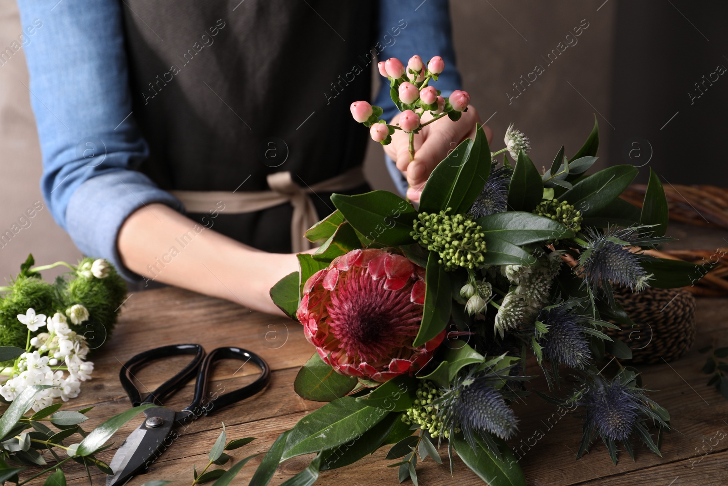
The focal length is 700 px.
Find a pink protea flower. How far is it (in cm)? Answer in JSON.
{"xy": [367, 314], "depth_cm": 58.5}
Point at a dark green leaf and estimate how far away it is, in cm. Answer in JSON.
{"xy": [331, 426], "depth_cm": 59.5}
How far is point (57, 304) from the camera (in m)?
0.791
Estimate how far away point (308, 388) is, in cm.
64.3
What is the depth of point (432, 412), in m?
0.590
